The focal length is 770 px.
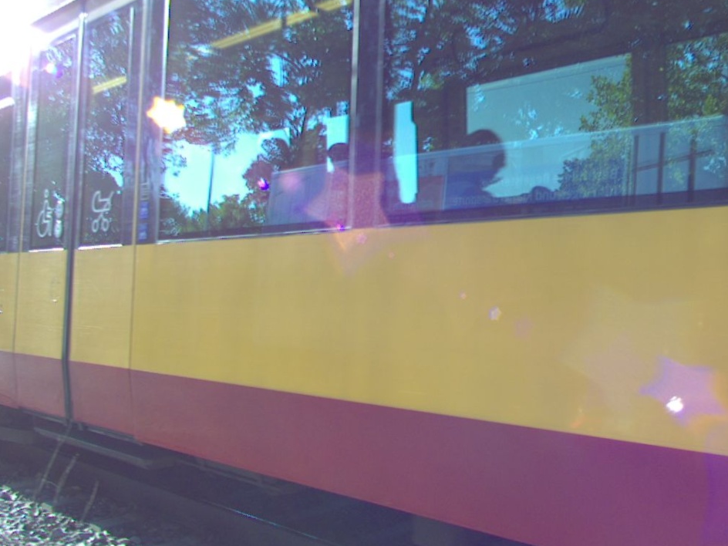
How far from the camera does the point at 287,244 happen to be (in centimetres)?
330

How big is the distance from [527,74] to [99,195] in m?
3.10

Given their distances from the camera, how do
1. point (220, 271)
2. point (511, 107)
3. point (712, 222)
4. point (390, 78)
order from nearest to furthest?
point (712, 222) → point (511, 107) → point (390, 78) → point (220, 271)

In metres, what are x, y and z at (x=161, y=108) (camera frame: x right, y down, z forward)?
(-1.04, -0.83, 4.06)

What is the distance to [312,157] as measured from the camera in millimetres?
3327

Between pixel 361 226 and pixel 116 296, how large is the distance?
1.86 meters

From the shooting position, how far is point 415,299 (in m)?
2.75

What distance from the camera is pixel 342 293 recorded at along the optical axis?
9.94ft

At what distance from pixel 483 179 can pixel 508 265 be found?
300mm

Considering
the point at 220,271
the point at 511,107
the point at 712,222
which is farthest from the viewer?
the point at 220,271

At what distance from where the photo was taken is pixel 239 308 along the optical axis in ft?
11.5

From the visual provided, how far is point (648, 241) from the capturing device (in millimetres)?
2149

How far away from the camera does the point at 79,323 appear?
459cm

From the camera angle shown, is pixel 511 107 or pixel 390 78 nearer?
pixel 511 107

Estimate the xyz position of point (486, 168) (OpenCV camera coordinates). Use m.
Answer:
(0.41, -0.34, 2.54)

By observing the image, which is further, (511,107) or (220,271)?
(220,271)

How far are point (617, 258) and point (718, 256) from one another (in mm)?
292

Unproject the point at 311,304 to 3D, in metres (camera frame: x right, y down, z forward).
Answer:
(-0.21, 0.12, 3.15)

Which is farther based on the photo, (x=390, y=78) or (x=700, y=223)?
(x=390, y=78)

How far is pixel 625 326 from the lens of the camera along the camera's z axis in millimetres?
2171

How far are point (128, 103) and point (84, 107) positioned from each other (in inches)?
22.8

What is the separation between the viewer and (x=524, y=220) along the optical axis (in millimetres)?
2468

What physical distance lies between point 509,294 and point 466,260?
0.23 m
